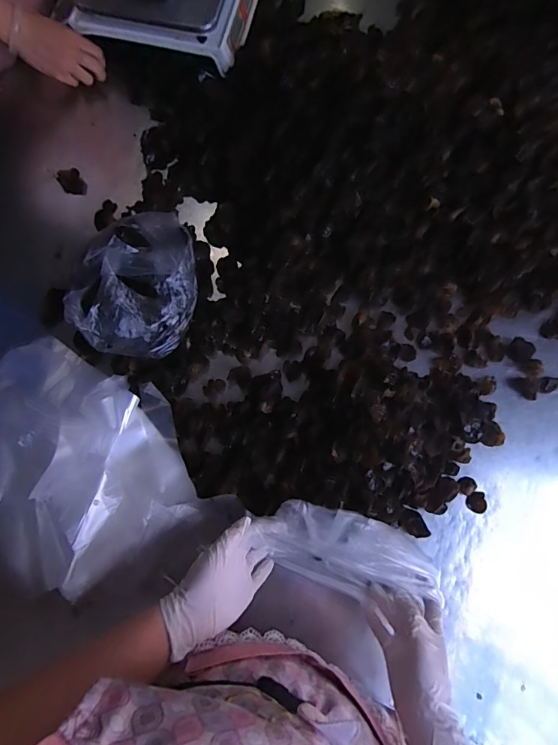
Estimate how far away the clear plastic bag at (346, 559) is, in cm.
52.1
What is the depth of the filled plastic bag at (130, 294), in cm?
59.1
